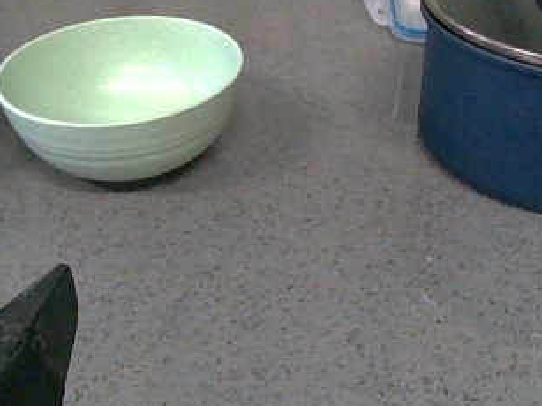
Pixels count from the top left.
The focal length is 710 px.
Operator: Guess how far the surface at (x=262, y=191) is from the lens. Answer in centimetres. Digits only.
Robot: 37.8
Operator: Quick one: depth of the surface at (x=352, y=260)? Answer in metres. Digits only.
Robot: 0.333
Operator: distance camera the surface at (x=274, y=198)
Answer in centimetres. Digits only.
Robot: 37.2
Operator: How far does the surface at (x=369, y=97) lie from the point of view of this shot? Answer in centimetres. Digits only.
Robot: 46.1
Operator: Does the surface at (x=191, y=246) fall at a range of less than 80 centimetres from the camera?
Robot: Yes
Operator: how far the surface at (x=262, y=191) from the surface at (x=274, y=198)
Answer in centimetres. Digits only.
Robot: 1.0
